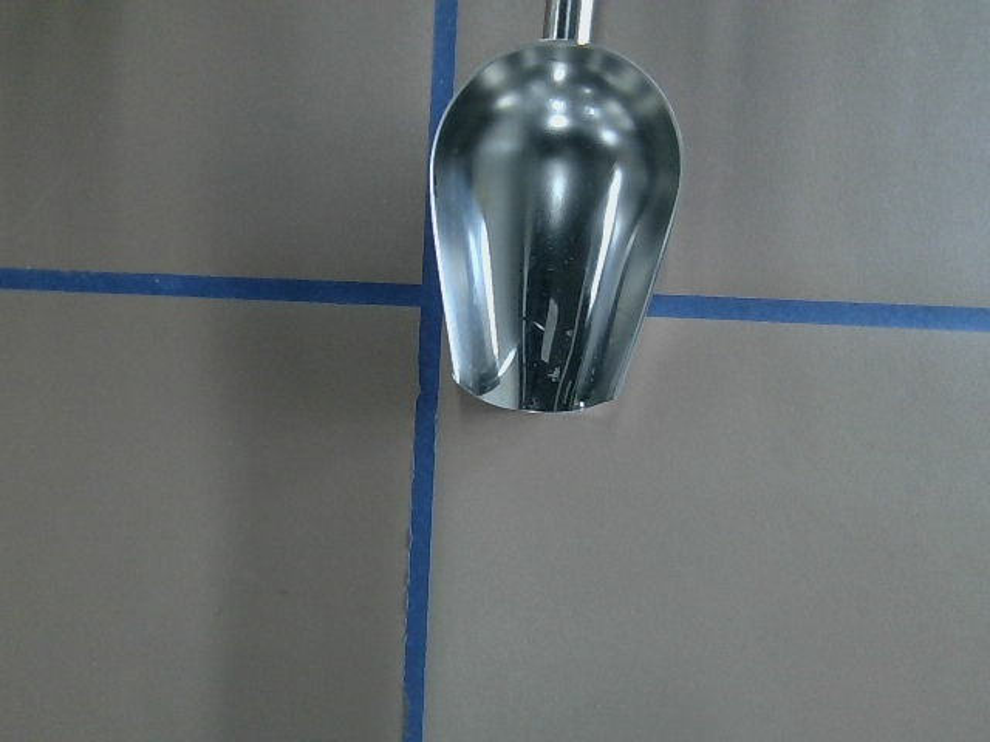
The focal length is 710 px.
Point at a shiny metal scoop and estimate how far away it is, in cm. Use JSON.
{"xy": [554, 163], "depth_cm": 27.9}
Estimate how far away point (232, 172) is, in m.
0.325
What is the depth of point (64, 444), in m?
0.334
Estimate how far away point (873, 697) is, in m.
0.318
